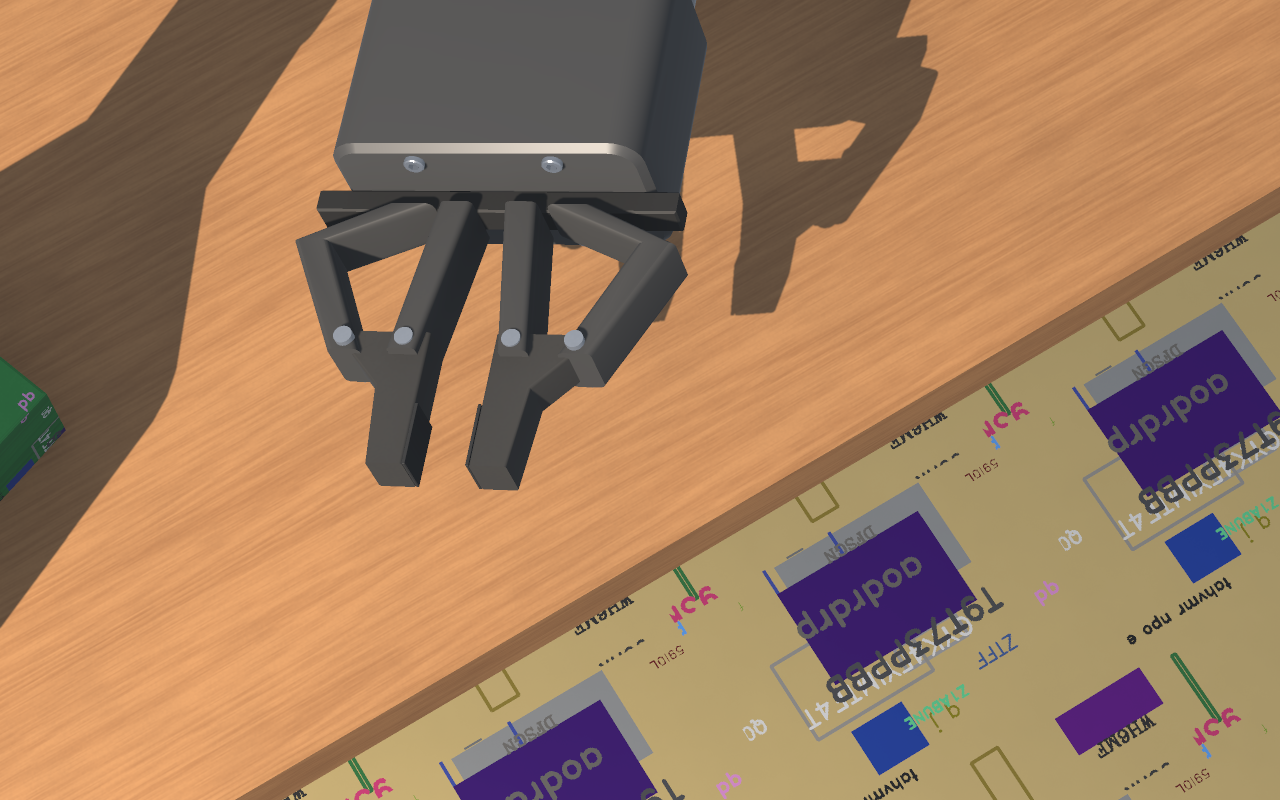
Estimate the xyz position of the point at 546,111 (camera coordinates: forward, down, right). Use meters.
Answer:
(0.719, -0.067, -0.022)

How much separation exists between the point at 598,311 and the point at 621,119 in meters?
0.05

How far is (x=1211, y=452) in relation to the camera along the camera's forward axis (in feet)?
5.93

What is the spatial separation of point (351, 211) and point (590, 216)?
62 mm

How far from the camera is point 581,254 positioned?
828 mm

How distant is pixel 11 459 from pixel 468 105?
16.1 centimetres

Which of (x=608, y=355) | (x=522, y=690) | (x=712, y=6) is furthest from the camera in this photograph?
(x=522, y=690)

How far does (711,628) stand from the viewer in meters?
1.77

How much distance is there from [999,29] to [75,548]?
285mm

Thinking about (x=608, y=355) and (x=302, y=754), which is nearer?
(x=608, y=355)

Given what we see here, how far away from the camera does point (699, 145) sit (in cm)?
83.8

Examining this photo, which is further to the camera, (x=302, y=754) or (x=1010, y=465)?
(x=1010, y=465)

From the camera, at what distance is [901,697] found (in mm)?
1760

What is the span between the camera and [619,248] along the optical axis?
0.72 m

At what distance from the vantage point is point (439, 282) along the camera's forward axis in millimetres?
718

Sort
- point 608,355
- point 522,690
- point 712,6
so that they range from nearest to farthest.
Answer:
point 608,355 < point 712,6 < point 522,690

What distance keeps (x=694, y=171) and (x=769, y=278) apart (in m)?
0.04

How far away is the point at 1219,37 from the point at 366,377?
27.2 centimetres

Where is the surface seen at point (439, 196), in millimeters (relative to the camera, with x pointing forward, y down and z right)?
(736, -48, -48)

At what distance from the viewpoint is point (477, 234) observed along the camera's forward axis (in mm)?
733

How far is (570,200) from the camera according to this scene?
726 mm

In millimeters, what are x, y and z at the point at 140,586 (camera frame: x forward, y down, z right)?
(797, 48, -128)
